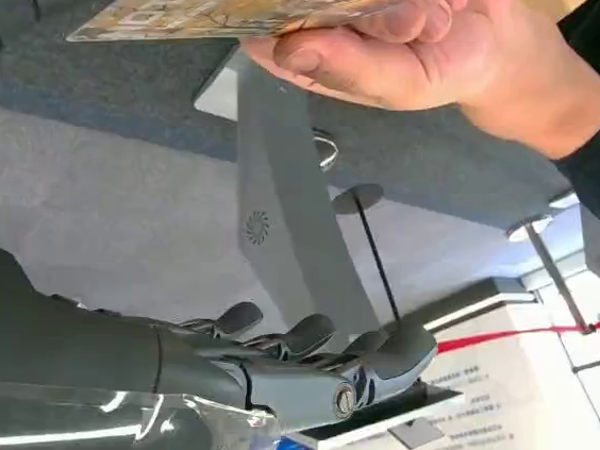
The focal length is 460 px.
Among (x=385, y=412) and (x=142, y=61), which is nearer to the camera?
(x=385, y=412)

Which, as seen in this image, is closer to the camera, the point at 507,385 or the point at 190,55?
the point at 190,55

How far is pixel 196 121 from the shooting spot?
161.0 centimetres

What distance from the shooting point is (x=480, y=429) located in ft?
16.577

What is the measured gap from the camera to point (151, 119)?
1.529 meters

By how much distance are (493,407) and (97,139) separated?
5.003 metres

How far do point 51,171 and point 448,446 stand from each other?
5.256 m

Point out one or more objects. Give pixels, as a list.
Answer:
- card (247,3)

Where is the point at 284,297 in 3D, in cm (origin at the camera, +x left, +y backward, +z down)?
(3.8, -113.0, 17.8)

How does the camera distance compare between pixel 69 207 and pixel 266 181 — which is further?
pixel 69 207

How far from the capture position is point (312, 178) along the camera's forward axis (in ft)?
4.257

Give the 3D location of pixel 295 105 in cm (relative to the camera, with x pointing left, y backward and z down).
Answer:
(1.5, -140.0, -36.0)

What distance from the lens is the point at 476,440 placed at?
506.0 cm

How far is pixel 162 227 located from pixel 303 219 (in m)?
1.243

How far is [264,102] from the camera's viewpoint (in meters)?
1.306

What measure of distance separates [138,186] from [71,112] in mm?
506

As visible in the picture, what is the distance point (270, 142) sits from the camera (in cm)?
125.0

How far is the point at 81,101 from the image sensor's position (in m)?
1.371
